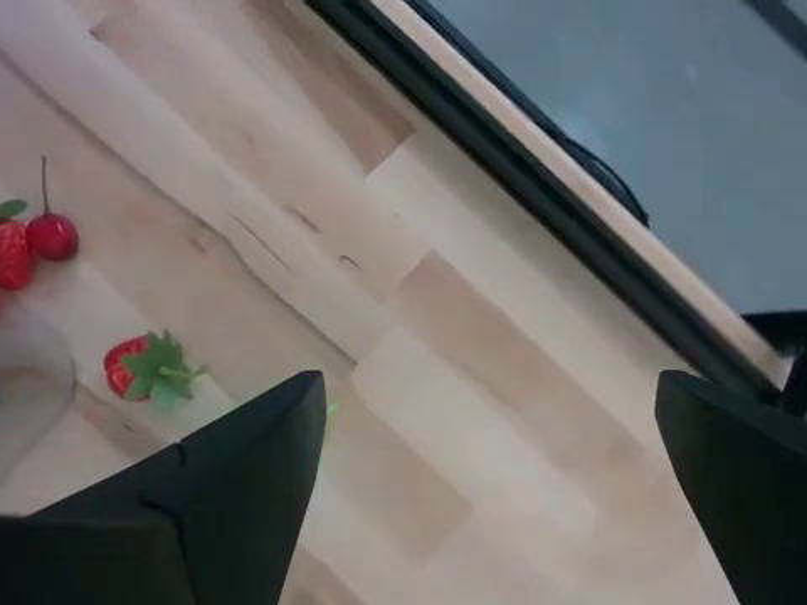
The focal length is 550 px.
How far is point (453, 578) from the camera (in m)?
0.286
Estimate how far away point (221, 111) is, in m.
0.298
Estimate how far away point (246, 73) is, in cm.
30.2
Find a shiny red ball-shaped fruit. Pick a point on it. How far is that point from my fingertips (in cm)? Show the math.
Where the fingertips would meet: pixel (509, 393), depth: about 10.9 cm
Shiny red ball-shaped fruit: pixel (51, 229), depth: about 26.6 cm
Forward = object depth - fingertip depth = 26.6 - 10.9 = 15.7 cm
Right of the fingertips: about -20.9 cm
Down from the fingertips: about -5.3 cm
Distance = sqrt(forward^2 + right^2 + down^2) = sqrt(15.7^2 + (-20.9)^2 + (-5.3)^2) = 26.7 cm
